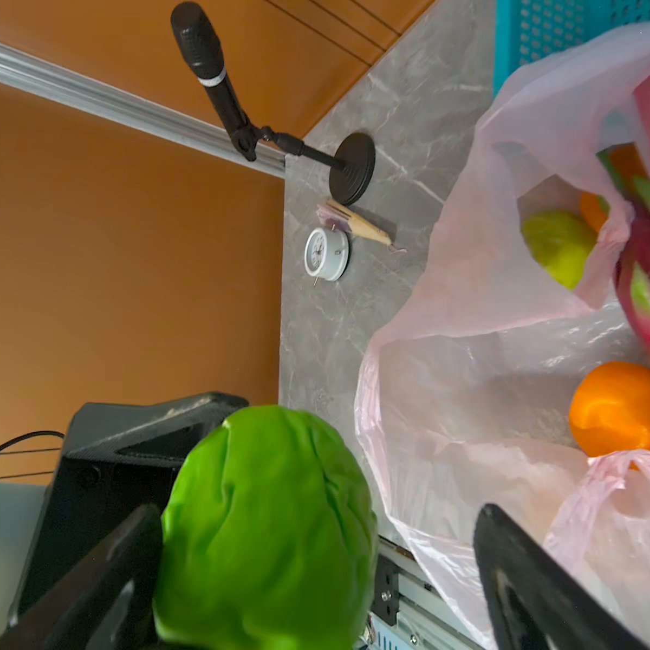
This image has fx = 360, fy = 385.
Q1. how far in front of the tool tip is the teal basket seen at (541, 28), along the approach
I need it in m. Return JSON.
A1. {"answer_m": 0.330}

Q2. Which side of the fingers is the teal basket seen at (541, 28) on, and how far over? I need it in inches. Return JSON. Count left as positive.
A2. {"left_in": -8.0}

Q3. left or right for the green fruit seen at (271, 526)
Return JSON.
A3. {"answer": "left"}

